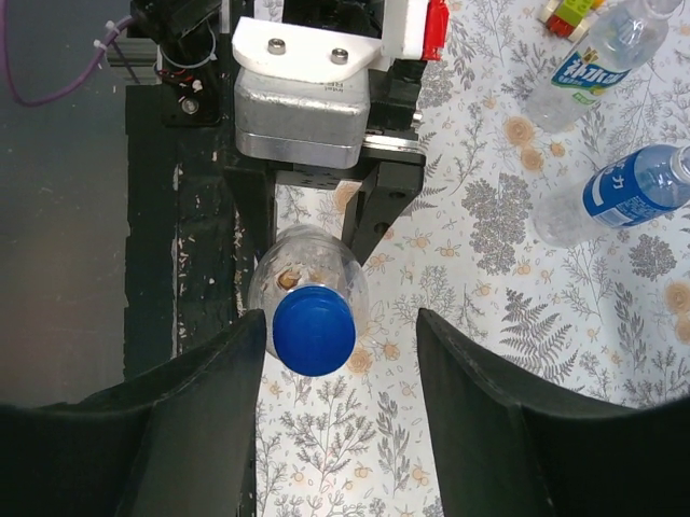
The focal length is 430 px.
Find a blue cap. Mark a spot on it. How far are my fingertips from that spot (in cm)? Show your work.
Where the fingertips would meet: at (341, 317), depth ≈ 14.9 cm
Blue cap: at (315, 336), depth ≈ 14.7 cm
Ahead = object depth - fingertip depth = 14.7 - 14.9 = -0.2 cm
Right of the fingertips ≈ -0.9 cm
Down from the fingertips ≈ 0.6 cm
Straight-line distance = √(ahead² + right² + down²) = √((-0.2)² + (-0.9)² + 0.6²) = 1.1 cm
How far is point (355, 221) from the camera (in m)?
0.24
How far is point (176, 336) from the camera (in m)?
0.47
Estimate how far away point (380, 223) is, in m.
0.23
